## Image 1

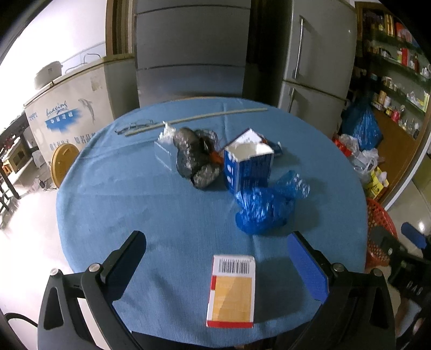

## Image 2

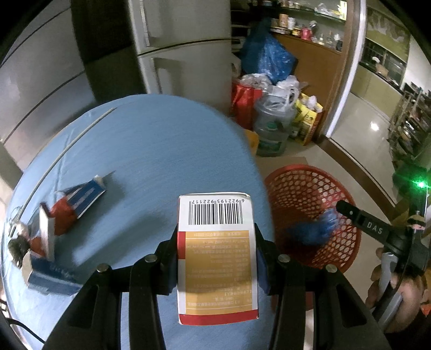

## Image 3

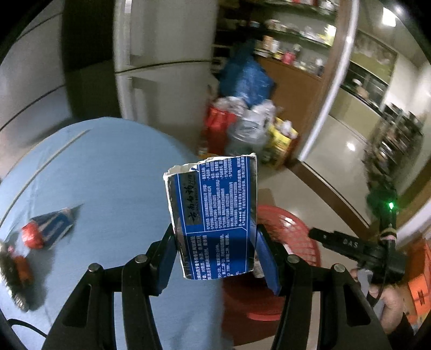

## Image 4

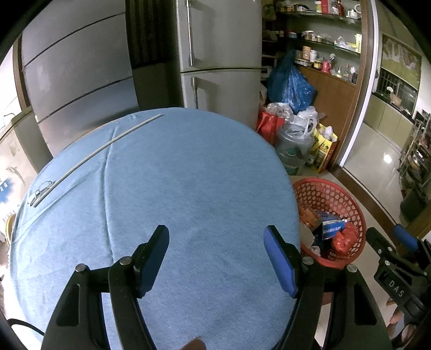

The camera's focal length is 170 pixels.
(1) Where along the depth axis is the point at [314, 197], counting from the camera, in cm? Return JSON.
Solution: {"answer_cm": 41}
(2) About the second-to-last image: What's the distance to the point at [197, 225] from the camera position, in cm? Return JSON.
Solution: {"answer_cm": 10}
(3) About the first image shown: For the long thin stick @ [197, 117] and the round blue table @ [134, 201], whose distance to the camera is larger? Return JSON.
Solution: {"answer": "long thin stick"}
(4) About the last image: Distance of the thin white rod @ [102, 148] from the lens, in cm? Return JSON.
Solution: {"answer_cm": 43}
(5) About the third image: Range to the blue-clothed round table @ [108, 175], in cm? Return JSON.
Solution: {"answer_cm": 29}
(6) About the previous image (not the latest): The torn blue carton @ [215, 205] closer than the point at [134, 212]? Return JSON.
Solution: {"answer": true}
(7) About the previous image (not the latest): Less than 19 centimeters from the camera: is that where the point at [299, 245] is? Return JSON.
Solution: {"answer": false}
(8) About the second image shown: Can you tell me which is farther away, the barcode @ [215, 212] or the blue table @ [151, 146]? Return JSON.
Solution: {"answer": "blue table"}
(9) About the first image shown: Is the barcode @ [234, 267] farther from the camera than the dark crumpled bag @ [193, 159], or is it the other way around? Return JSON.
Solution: {"answer": "dark crumpled bag"}
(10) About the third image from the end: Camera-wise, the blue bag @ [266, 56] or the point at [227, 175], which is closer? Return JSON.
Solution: {"answer": "point at [227, 175]"}
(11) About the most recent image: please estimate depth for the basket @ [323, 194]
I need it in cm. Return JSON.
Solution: {"answer_cm": 39}
